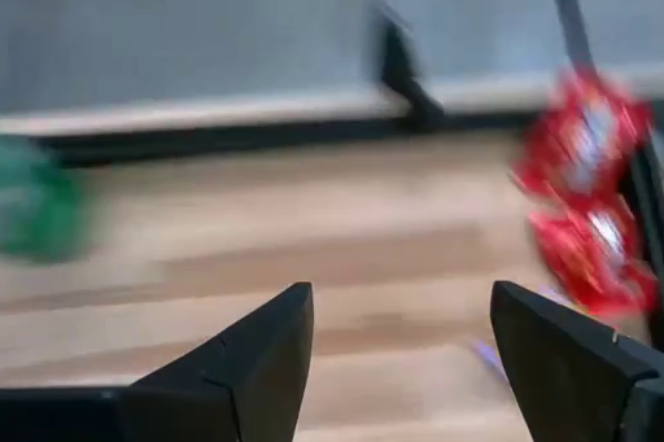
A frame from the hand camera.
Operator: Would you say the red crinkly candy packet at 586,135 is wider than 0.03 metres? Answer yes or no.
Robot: Yes
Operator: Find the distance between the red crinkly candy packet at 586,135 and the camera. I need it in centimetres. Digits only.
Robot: 28.0
